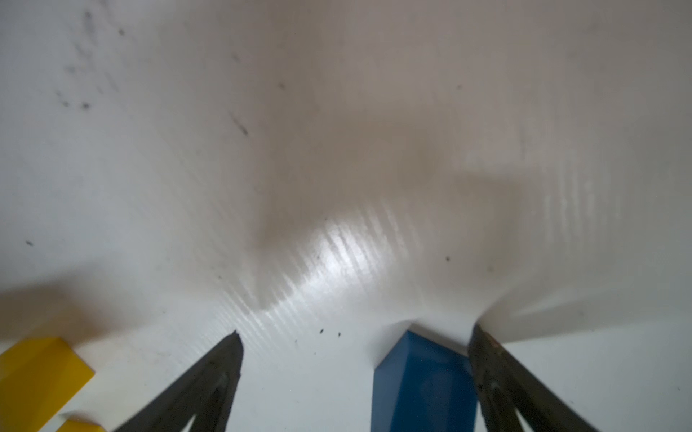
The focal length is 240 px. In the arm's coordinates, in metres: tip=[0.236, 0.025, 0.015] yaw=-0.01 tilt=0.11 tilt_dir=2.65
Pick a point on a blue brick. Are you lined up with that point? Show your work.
Blue brick: at (423, 381)
Spot straight below the gripper: (353, 326)
Offset right in the image ≈ 0.027 m
Offset up in the image ≈ -0.006 m
Image right, in the arm's axes = (cos(yaw), sin(yaw)) = (cos(-0.01), sin(-0.01)) = (1.000, -0.010)
Image up, in the arm's axes = (-sin(yaw), cos(yaw)) = (0.010, 1.000)
Move = offset right × image right + offset up × image up = 0.027 × (1.000, -0.010) + (-0.006) × (0.010, 1.000) = (0.027, -0.006) m
Goal = tip + move = (0.236, 0.025) + (0.027, -0.006) = (0.263, 0.019) m
Length of the move = √(0.027² + (-0.006)²) = 0.028 m
Lined up (within 0.02 m)? 0.028 ≥ 0.02, so no
